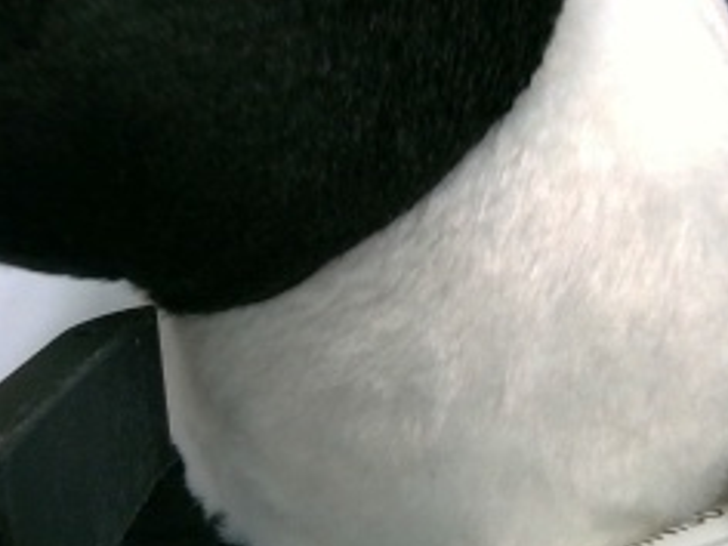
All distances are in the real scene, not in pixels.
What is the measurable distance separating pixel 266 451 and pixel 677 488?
2.32 inches

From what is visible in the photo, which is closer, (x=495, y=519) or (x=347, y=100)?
(x=347, y=100)

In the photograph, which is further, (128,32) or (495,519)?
(495,519)

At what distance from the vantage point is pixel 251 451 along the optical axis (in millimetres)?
105

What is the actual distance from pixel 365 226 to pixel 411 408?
2.8 cm

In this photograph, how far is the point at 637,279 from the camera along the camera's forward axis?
9.2 centimetres

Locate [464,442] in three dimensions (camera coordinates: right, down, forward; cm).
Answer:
(1.4, 2.4, 9.5)

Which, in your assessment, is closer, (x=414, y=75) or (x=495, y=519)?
(x=414, y=75)

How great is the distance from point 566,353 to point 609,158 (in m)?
0.027

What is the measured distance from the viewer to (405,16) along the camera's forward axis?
7.5 centimetres

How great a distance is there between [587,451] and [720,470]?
1.8 centimetres

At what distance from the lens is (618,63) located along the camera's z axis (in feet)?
0.296

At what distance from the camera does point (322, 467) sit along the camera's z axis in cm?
10.1

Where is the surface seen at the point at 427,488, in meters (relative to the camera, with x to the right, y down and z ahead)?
(0.009, 0.032, 0.098)

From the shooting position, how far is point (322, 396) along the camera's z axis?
0.096 metres

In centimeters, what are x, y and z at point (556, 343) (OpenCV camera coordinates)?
(2.7, 1.0, 9.2)

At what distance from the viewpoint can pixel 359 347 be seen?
9.2 centimetres

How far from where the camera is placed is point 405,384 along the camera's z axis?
0.093m

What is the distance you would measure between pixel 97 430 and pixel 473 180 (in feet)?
0.178

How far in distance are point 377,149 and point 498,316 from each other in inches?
1.13

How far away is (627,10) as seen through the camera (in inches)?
3.62
